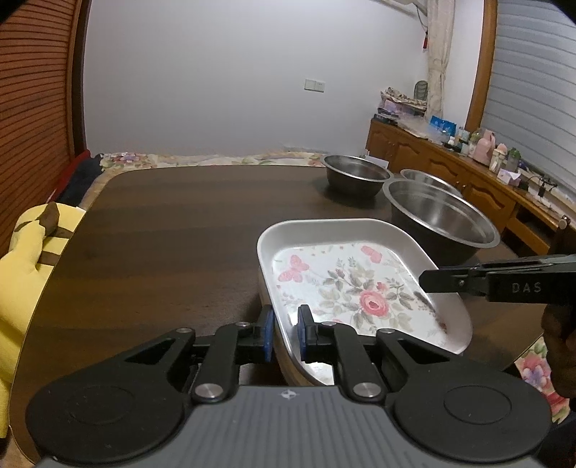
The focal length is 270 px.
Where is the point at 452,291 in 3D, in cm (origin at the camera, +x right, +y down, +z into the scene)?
(12.3, 3.1, 17.6)

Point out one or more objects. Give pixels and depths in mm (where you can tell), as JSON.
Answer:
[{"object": "wooden sideboard", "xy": [468, 180], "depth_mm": 1246}, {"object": "yellow cushion", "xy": [25, 274]}, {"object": "dark table", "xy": [173, 238], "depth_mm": 266}, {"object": "floral bedspread", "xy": [202, 158]}, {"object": "white floral plate", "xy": [360, 284], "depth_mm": 199}]

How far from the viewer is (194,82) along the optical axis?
1.586 meters

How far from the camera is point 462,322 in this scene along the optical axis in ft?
0.555

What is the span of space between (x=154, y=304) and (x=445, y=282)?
0.228 m

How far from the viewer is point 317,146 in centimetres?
215.0

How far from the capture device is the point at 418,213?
371 mm

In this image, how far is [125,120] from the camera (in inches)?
62.05

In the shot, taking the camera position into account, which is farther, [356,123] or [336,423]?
[356,123]

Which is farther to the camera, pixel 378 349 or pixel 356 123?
pixel 356 123

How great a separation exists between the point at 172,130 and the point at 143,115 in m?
0.276

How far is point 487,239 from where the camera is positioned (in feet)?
0.925

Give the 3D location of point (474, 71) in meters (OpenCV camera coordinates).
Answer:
(1.383, -1.346, 1.305)

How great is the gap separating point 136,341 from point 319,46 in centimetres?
222.5

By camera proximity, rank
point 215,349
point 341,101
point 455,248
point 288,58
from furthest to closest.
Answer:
point 341,101
point 288,58
point 455,248
point 215,349

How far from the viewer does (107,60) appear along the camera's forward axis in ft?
4.051

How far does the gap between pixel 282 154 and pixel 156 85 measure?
45.13 inches

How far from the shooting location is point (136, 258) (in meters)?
0.230
